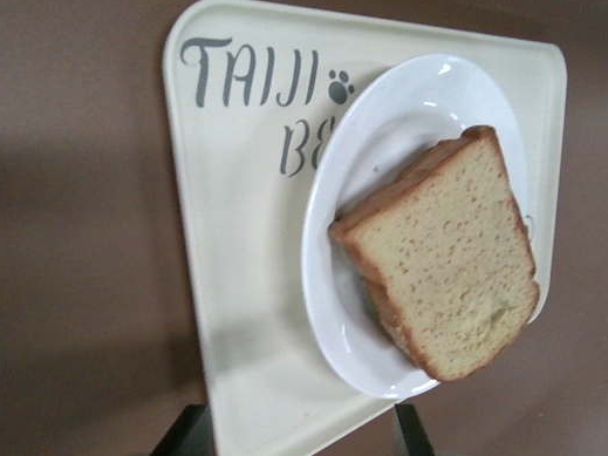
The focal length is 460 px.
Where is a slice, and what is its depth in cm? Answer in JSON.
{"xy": [438, 247], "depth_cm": 26.7}
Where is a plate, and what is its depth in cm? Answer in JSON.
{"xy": [434, 95], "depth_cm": 29.0}
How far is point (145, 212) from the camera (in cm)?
21.1
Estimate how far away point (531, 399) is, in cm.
53.7
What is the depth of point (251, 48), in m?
0.231
